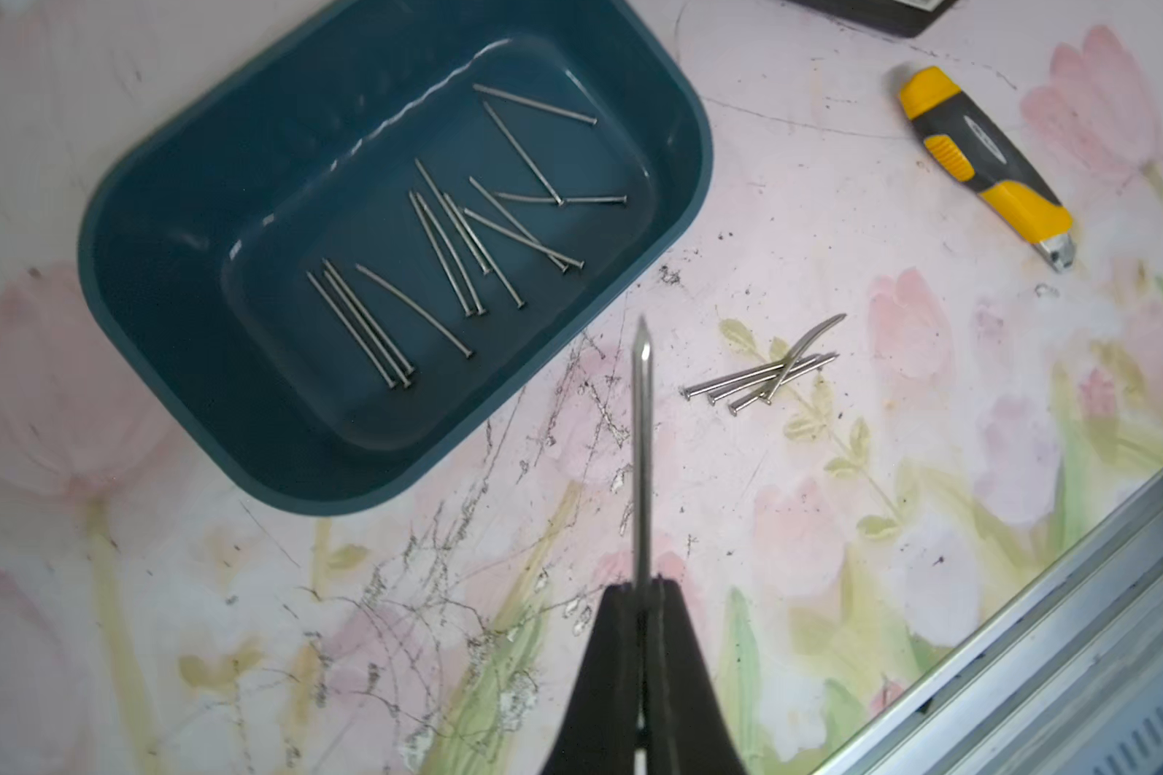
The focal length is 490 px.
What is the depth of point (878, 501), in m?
0.29
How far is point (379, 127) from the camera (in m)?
0.26
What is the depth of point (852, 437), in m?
0.29
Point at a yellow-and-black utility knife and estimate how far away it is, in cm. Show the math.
Position in the image: (961, 136)
Edges: (907, 81), (1074, 254)
Size in pixels = sqrt((1074 - 907)^2 + (254 - 81)^2) = 240 px
Actual size ≈ 15.5 cm
Depth = focal length * actual size / size in pixels = 490 * 15.5 / 240 = 31.6 cm
